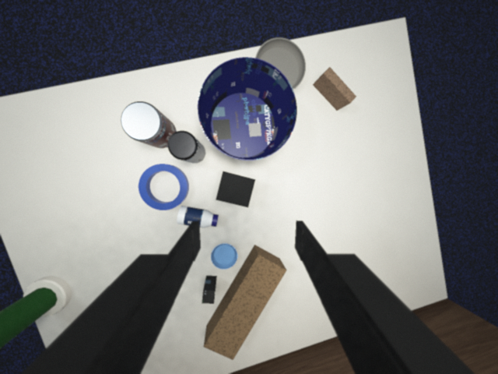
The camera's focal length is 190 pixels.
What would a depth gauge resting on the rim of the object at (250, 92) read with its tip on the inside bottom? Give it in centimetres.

12

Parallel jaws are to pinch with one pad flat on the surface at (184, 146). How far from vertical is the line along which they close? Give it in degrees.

0

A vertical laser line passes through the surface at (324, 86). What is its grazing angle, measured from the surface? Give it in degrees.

0

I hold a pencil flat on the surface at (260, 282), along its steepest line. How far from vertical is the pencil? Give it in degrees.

90

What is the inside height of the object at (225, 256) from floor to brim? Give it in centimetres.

1

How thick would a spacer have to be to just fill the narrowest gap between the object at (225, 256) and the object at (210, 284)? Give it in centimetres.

3

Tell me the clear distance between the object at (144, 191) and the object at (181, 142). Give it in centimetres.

3

